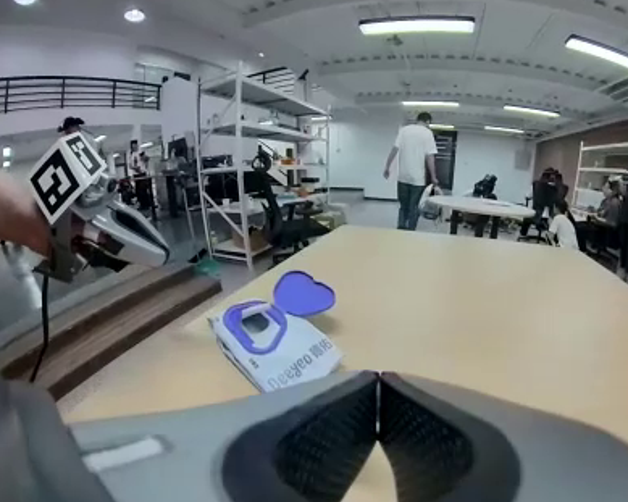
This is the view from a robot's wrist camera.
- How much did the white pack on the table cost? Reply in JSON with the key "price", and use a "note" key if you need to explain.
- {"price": null, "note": "The price can't be told from the photo."}
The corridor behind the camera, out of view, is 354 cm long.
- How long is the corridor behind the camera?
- 354 cm
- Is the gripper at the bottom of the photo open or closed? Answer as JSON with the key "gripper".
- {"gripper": "closed"}
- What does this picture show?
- A gripper's view of a light wooden table with a white pack that has an open purple lid, in a large bright room with shelves and people in the background.
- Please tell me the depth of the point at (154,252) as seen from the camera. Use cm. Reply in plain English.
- It's about 30 cm away.
